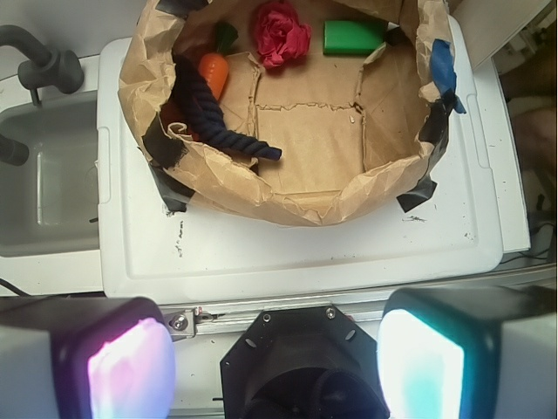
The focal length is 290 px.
I want to know how far the white tabletop at (x=288, y=253) is from the camera. (in m)
0.284 m.
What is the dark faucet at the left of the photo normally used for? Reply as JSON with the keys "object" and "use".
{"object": "faucet", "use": "running water into the sink"}
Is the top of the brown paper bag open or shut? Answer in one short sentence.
The top of the paper bag is open.
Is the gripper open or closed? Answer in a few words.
It is open.
What depth would a depth sensor at the camera report for the spot at pixel (x=377, y=39), in m?
0.286 m.
